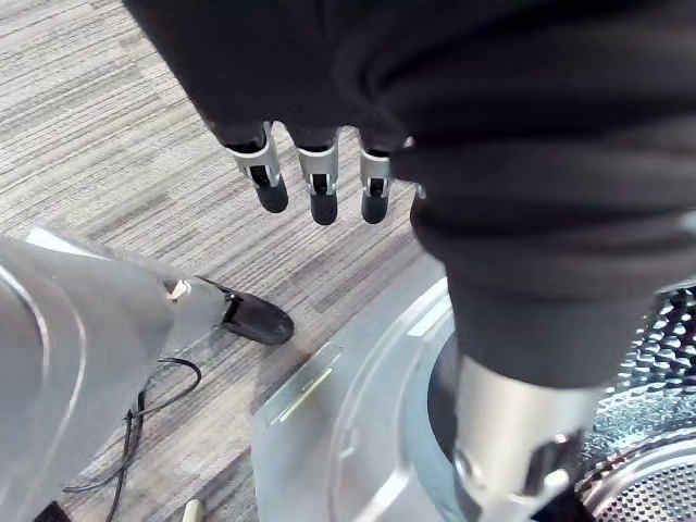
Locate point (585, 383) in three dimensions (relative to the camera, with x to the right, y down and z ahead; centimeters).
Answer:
(4.2, 2.0, 6.0)

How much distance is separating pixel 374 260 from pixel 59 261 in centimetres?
52.9

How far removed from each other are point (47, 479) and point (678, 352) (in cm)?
66.2

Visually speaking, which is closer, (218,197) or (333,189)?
(333,189)

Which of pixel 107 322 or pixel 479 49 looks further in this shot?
pixel 107 322

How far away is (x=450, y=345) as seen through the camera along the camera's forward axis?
348mm

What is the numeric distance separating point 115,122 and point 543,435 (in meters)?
0.731

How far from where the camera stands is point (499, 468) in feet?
0.237

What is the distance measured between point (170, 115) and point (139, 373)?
55.4 cm

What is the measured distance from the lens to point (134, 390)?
0.199 meters

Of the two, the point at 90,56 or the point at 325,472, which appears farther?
the point at 90,56

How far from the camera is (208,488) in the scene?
544 mm

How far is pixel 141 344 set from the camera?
19.8 cm

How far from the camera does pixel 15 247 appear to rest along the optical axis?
142mm

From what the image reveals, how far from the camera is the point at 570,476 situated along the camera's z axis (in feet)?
0.251

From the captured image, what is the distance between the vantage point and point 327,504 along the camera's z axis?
26.5 cm

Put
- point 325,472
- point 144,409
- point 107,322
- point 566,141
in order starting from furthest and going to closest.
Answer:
point 144,409, point 325,472, point 107,322, point 566,141

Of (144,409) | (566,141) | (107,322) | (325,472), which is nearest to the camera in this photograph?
(566,141)

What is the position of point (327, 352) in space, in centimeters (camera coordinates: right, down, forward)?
(-5.3, 14.1, 57.3)

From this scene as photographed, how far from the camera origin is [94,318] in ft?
0.520

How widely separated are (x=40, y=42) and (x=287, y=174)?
46.1cm

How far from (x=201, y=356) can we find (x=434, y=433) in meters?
0.441

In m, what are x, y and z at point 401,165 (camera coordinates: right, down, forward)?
(0.008, -0.021, 0.063)
